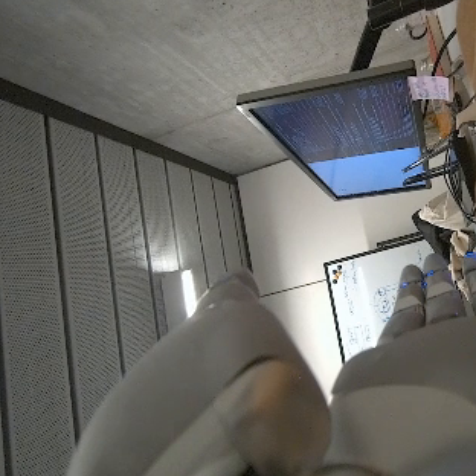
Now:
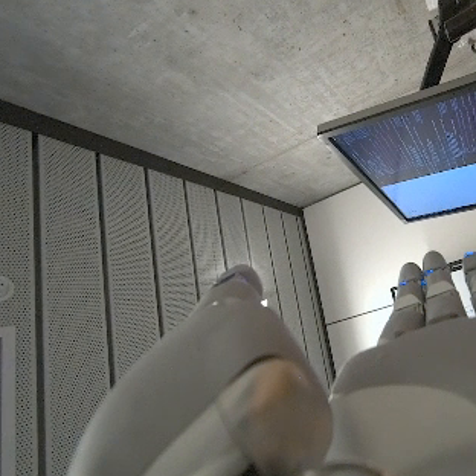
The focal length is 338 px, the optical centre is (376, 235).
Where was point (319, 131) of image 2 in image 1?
[239, 102]
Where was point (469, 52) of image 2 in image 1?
[407, 38]
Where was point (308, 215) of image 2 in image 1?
[243, 184]
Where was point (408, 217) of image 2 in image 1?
[337, 195]
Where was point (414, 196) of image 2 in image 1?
[342, 175]
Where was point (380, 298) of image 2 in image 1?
[314, 273]
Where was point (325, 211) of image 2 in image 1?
[261, 181]
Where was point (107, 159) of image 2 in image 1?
out of view
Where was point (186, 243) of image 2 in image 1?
[97, 204]
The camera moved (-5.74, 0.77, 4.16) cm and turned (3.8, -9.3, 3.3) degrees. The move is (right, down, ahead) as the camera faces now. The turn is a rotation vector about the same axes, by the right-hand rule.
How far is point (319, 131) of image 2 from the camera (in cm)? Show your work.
In image 1: (239, 102)
Lens distortion: small, but non-square pixels can throw off triangulation
Depth ≈ 70.7 cm
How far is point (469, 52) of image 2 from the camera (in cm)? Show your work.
In image 1: (407, 38)
Lens distortion: small, but non-square pixels can throw off triangulation
Depth ≈ 150.6 cm
